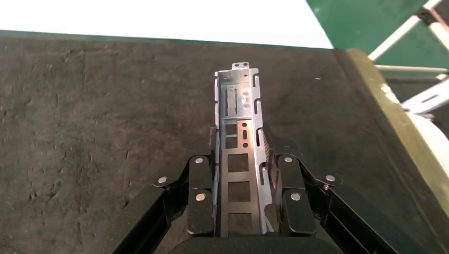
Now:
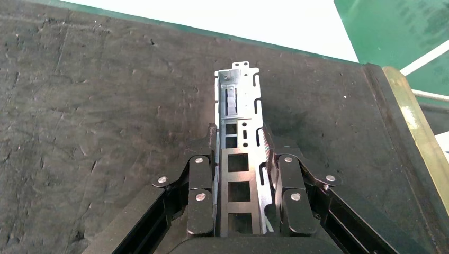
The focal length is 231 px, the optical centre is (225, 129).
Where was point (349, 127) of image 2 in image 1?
[322, 102]
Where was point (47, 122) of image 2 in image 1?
[87, 127]
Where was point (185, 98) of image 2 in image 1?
[186, 96]
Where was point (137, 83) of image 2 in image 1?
[148, 89]
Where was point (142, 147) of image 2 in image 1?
[159, 137]
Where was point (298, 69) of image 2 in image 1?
[274, 60]
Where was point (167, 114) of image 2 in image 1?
[174, 110]
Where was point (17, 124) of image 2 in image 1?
[66, 132]
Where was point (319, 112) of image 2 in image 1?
[296, 93]
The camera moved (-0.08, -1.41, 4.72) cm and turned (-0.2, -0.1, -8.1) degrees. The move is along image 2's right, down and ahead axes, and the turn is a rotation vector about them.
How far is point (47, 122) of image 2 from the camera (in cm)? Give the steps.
In image 1: (87, 127)
Lens distortion: small
Corrected for the turn = (87, 127) rotated by (0.2, 0.1, 8.1) degrees = (89, 107)
Parallax in x = 89 - 47 = 42 px
Pixels from centre = 89 - 225 = -136 px
Depth = (focal length * move right - pixels from centre * move ahead) / parallax = (231 * (-0.08) - (-136) * 4.72) / 42 = (-18.48 - (-641.92)) / 42 = 623.44 / 42 = 14.8 cm
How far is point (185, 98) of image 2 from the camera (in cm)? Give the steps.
In image 1: (186, 96)
Lens distortion: small
Corrected for the turn = (186, 96) rotated by (0.2, 0.1, 8.1) degrees = (191, 90)
Parallax in y = 90 - 98 = -8 px, too small to triangulate
Depth by eye: about 18.1 cm
